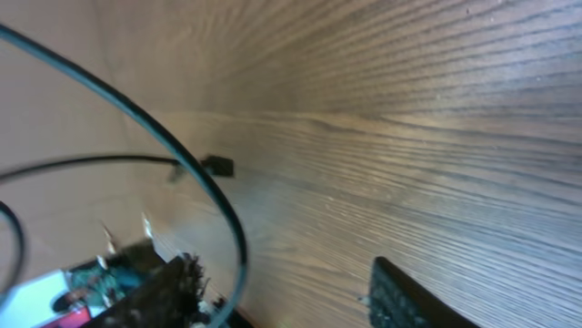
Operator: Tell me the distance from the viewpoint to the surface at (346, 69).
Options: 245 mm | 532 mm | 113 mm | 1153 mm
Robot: 245 mm
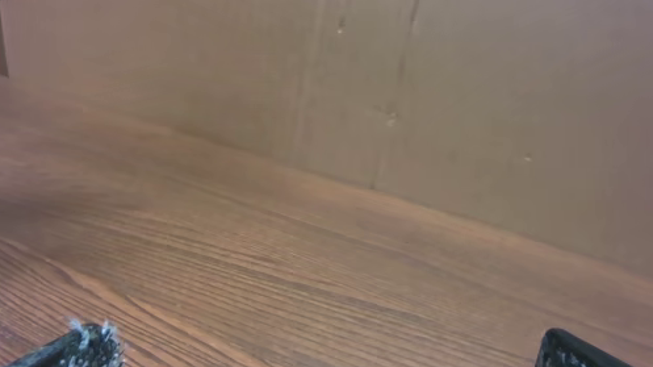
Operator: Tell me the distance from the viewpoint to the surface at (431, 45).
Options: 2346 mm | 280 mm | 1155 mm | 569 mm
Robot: 569 mm
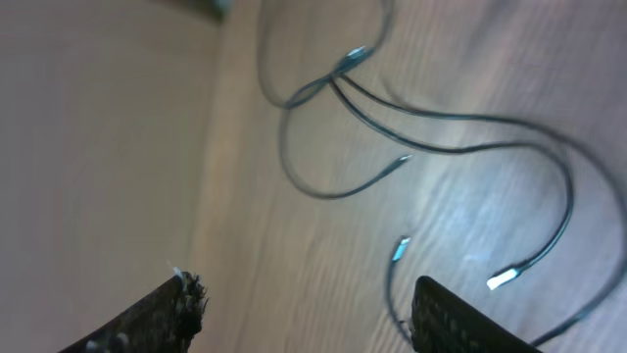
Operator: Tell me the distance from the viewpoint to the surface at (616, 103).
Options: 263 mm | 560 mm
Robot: 263 mm
